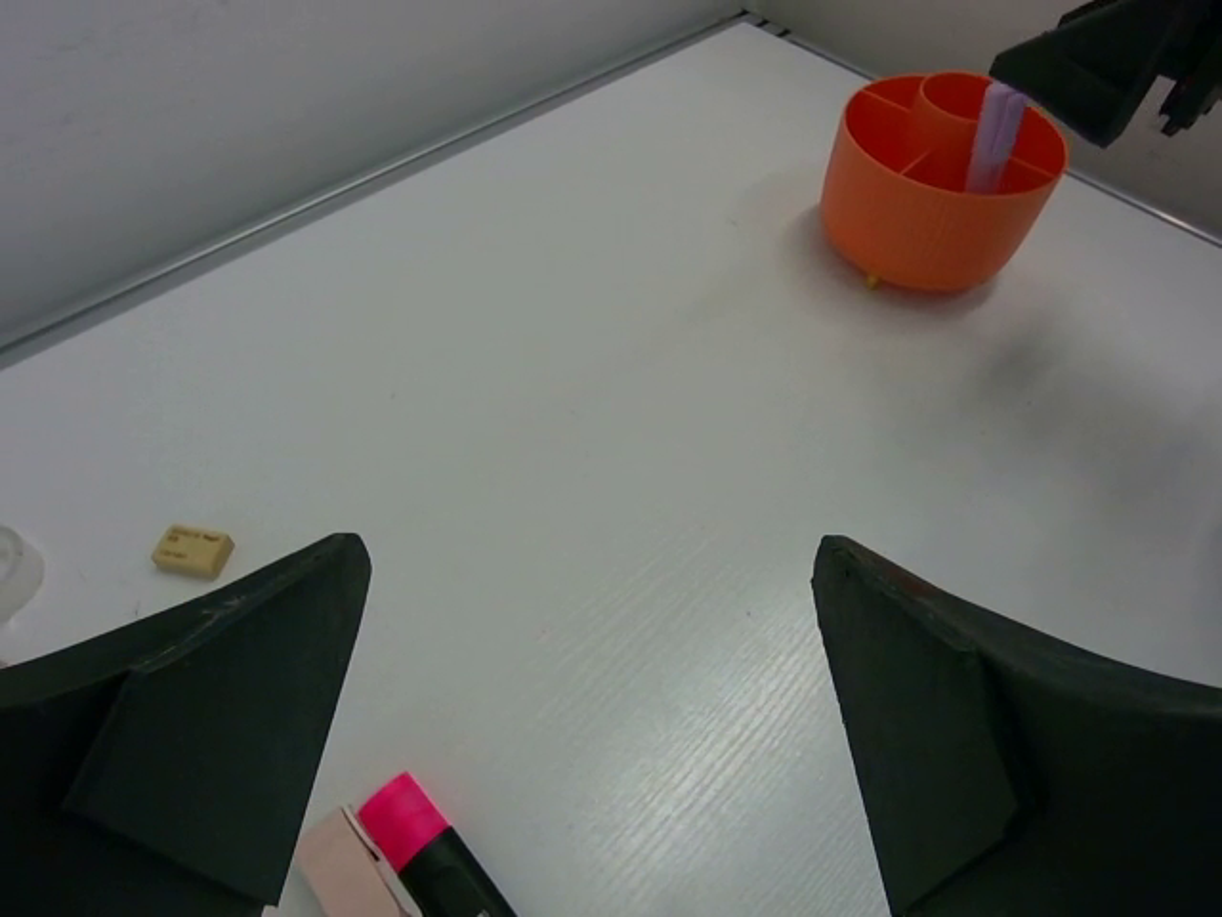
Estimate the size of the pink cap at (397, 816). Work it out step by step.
Real size: about 3.1 cm
Edge pixels: (378, 791), (423, 848)
Size in pixels = sqrt((423 - 378)^2 + (848 - 791)^2) = 73 px
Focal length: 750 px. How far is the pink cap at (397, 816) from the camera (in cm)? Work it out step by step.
Depth = focal length * real size / size in pixels = 750 * 3.1 / 73 = 31.8 cm
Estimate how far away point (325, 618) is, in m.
0.130
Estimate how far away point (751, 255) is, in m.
0.552
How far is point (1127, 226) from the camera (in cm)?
59.5
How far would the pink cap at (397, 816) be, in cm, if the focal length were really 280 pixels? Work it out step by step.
Depth = focal length * real size / size in pixels = 280 * 3.1 / 73 = 11.9 cm
